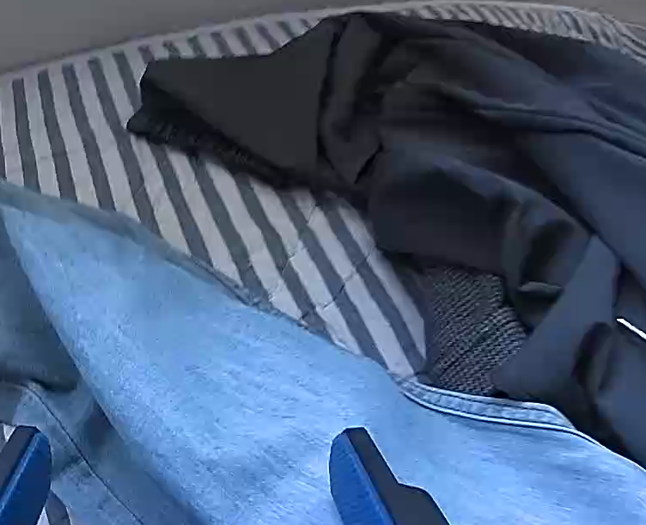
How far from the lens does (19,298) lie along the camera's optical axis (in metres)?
0.217

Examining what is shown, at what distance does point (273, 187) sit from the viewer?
1.063 feet

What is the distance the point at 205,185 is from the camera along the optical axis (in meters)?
0.315

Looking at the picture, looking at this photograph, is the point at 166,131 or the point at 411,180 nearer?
the point at 411,180

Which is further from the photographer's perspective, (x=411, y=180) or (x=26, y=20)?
(x=26, y=20)

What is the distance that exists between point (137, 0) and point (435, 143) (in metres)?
0.262

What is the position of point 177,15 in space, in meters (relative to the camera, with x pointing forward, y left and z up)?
(0.411, 0.113, 0.213)

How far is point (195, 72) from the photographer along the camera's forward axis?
330 millimetres

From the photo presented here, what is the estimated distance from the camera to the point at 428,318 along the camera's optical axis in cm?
27.9

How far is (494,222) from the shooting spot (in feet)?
0.804

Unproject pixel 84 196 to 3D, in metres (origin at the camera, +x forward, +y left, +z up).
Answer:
(0.294, 0.140, 0.041)

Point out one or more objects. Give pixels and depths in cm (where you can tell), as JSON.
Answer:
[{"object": "dark clothes", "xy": [573, 219], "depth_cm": 23.3}, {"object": "jeans", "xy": [212, 434]}]

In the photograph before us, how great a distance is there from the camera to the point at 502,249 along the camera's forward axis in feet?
0.795

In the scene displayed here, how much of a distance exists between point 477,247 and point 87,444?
0.198 meters

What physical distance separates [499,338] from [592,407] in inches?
2.17

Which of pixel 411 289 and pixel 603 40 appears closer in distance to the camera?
pixel 411 289

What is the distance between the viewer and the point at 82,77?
362mm

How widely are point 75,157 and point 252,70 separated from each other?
0.440 ft
